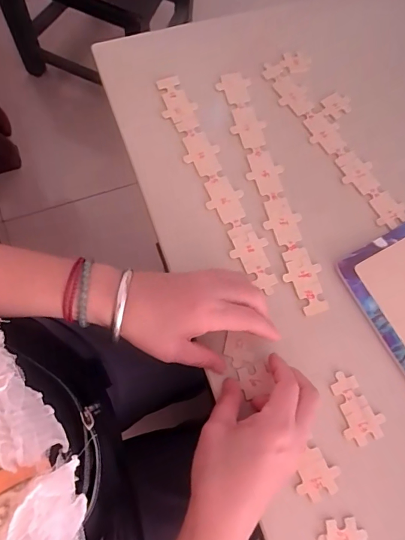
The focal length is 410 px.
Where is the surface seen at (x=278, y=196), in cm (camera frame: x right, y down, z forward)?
(7.5, -7.3, 40.4)

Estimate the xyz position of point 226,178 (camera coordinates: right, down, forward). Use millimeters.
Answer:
(24, -91, 405)

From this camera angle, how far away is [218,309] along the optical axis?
1.004 ft

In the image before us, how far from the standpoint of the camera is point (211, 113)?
0.428 m

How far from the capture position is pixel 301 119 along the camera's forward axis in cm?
43.3

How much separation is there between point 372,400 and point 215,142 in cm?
28.5

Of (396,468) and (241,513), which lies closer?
(241,513)

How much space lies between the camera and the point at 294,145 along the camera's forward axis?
1.394 ft

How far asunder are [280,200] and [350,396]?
192 millimetres

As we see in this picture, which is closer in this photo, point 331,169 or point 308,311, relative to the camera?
point 308,311

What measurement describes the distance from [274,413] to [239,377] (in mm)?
68

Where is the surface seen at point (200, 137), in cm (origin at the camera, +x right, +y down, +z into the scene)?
(-0.2, -13.6, 41.8)

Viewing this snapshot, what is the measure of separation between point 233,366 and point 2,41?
1.248 m

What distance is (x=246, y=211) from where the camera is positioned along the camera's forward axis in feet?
1.302

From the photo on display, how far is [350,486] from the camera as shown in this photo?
1.093ft

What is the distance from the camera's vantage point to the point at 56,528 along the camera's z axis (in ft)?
0.683

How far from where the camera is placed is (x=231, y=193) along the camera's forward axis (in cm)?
40.0

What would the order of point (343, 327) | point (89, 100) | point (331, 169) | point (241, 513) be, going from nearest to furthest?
point (241, 513) → point (343, 327) → point (331, 169) → point (89, 100)

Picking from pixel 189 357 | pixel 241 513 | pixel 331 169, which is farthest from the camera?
pixel 331 169

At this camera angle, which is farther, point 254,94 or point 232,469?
point 254,94

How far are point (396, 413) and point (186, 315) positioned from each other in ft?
0.675

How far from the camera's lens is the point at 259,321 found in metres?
0.325

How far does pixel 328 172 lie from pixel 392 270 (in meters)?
0.117
